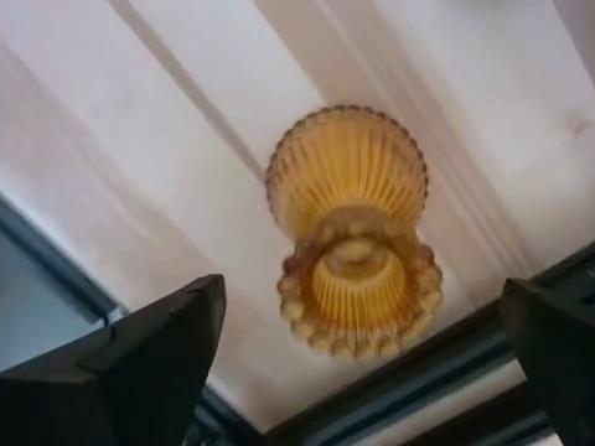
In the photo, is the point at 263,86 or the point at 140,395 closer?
the point at 140,395

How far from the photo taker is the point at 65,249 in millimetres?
204

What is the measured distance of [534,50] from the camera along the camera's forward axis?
0.151m

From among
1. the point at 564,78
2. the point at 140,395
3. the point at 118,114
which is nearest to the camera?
the point at 140,395

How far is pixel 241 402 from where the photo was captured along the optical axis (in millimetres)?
236

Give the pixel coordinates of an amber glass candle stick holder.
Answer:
(352, 236)

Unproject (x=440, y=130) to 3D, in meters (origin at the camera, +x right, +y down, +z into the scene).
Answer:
(0.061, -0.039, 0.167)

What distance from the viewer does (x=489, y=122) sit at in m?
0.163

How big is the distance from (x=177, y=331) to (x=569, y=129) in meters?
0.171

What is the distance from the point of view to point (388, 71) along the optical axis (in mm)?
160

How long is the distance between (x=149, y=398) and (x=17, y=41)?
0.536ft

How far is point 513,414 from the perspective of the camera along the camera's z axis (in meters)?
0.195

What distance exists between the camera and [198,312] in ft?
0.299

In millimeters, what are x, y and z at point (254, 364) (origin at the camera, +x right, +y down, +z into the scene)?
(-23, 79, 225)

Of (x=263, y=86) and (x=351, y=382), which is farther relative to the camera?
(x=351, y=382)

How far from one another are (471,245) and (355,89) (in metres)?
0.091

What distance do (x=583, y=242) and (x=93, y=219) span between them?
231 millimetres

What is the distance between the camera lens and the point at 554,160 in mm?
167
